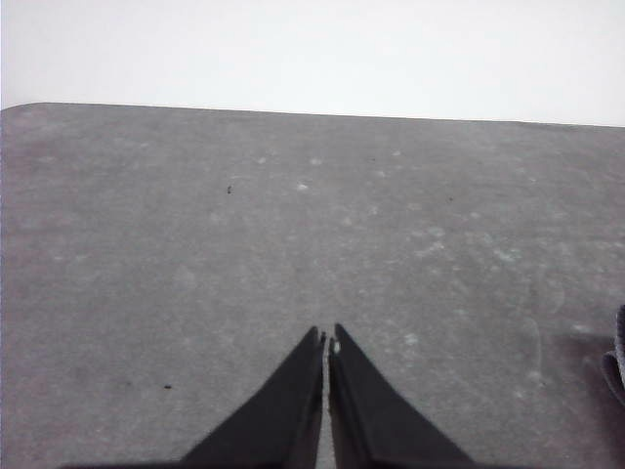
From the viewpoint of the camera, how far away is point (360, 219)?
1.414 ft

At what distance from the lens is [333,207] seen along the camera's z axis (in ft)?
1.469

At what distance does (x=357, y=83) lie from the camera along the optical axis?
0.681 meters

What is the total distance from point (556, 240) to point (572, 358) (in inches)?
6.20

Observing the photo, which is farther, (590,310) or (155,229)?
(155,229)

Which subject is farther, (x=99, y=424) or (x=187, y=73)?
(x=187, y=73)

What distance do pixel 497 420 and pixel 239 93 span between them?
0.579 meters

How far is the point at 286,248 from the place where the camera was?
0.379 metres

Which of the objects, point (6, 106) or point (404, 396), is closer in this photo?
point (404, 396)

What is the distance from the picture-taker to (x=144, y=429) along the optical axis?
8.96 inches

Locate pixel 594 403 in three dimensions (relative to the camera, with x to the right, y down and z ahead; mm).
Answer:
(157, 99, 260)

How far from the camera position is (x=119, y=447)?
0.716 ft

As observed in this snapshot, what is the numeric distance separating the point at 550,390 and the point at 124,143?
52.7 centimetres

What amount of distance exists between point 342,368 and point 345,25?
2.073 feet

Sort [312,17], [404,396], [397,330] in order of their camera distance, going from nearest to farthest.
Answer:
[404,396]
[397,330]
[312,17]

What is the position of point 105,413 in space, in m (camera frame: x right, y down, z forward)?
(-0.115, 0.095, 0.234)

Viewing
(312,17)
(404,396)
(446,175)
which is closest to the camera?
(404,396)

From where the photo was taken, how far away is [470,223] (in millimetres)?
439

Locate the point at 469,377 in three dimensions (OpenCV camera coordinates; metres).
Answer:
(0.087, 0.087, 0.271)

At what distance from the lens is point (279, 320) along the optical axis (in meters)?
0.302

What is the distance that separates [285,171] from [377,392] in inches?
17.35

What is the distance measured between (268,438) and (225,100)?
666 millimetres

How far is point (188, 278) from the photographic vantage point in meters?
0.334
